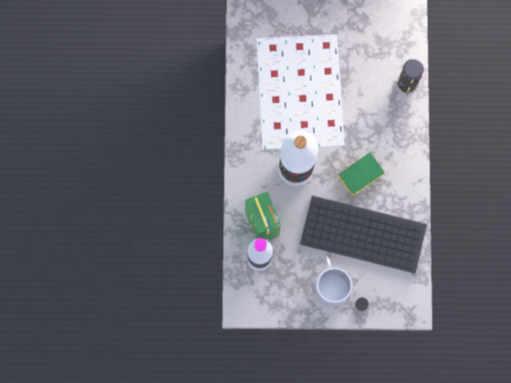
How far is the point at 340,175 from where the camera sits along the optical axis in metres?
3.526

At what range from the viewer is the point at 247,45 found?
361.7 cm

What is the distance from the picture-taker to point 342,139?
3570 millimetres

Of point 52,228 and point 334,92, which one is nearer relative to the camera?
point 334,92

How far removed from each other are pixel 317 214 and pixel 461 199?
3.222 feet

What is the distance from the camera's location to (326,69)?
360.6cm

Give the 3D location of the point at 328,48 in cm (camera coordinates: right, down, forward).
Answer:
(19.0, -37.3, 361.7)

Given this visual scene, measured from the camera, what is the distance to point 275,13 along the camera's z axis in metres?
3.634

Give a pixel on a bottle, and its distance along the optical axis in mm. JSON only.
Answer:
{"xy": [259, 254], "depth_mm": 3325}

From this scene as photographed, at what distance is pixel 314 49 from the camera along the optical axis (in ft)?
11.862

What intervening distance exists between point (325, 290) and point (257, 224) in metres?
0.280

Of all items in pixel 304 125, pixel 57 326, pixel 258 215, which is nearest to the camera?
pixel 258 215

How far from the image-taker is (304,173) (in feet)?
11.184

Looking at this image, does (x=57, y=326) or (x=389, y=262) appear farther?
(x=57, y=326)

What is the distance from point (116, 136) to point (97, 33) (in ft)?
1.138

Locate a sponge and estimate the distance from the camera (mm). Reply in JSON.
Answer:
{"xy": [361, 174], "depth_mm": 3527}

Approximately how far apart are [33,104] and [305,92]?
1172 mm

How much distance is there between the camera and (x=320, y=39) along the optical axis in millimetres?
3621

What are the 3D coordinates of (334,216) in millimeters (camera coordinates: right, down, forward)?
(201, 64, 3513)
